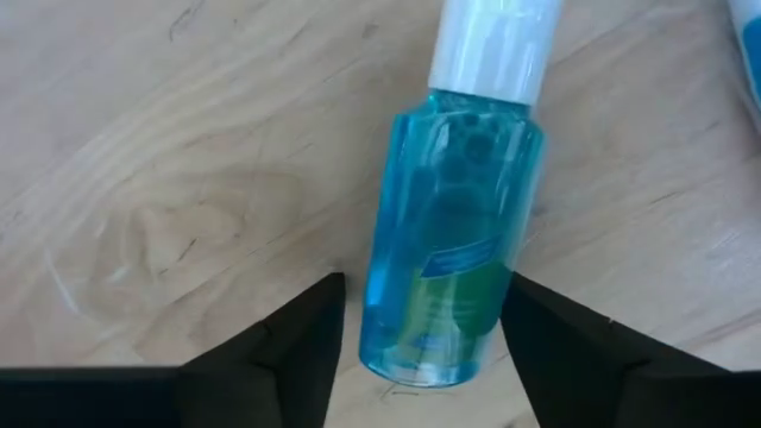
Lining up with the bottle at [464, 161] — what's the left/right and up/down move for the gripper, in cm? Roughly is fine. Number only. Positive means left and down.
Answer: (+0, -4)
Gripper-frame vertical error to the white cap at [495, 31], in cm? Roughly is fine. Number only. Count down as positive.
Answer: -6
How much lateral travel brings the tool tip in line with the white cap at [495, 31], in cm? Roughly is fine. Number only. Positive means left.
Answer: -1
